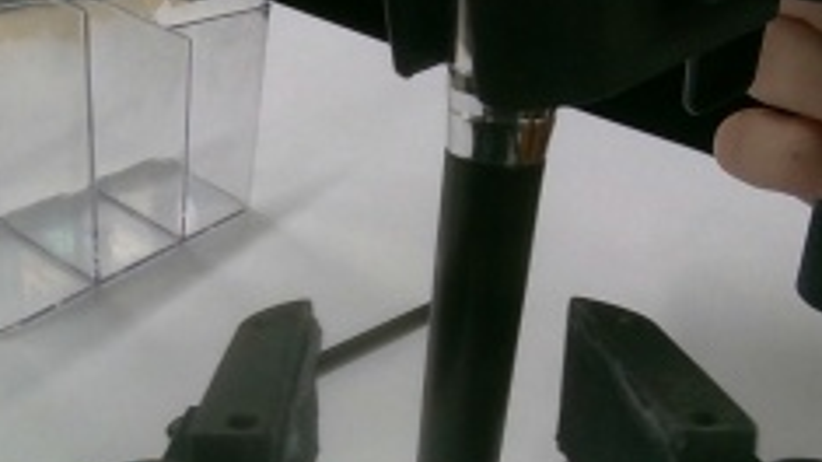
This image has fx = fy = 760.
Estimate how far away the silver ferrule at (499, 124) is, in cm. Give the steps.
Actual size: about 1.1 cm
Endpoints: (450, 112), (545, 136)
Apparent size = sqrt((545 - 450)^2 + (136 - 112)^2) = 98 px
Distance = focal length * actual size / apparent size = 760 * 1.1 / 98 = 8.5 cm
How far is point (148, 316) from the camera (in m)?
0.256
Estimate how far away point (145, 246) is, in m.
0.275
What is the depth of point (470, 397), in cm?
8.9
